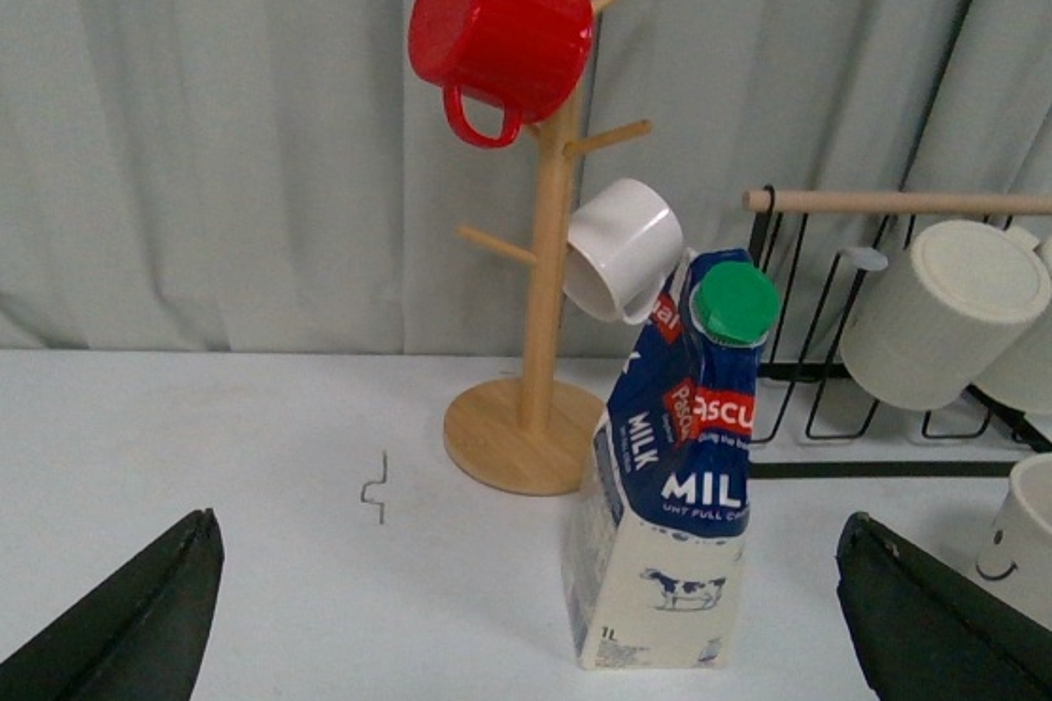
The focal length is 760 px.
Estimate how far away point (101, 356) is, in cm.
62.8
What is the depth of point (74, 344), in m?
0.626
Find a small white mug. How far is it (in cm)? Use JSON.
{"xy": [1011, 565], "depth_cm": 36.9}
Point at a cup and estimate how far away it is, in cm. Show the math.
Position in the image: (626, 235)
Endpoints: (584, 311), (652, 191)
Size in pixels = √((652 - 584)² + (311 - 191)²) = 138 px
Real size ≈ 8.9 cm
Depth = focal length · real size / size in pixels = 760 · 8.9 / 138 = 49.0 cm
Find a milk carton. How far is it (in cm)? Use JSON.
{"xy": [656, 545], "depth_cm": 31.1}
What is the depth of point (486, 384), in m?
0.568
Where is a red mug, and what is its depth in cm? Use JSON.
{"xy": [499, 31], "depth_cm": 34.1}
